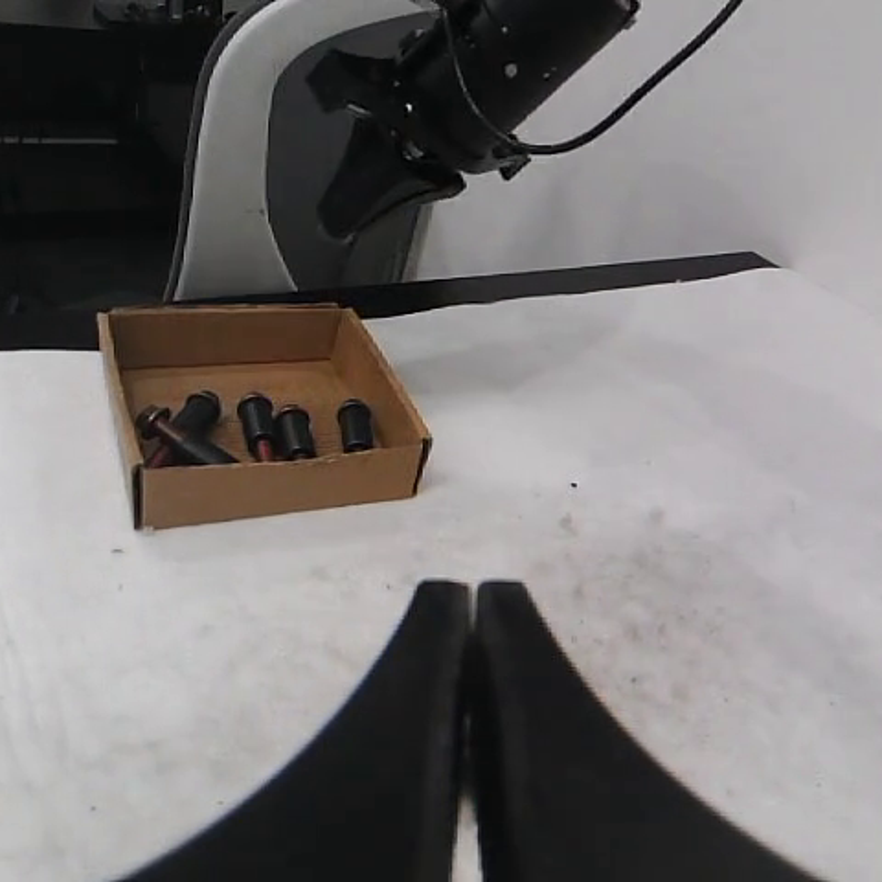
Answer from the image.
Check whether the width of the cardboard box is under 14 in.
Yep.
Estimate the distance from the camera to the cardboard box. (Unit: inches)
23.9
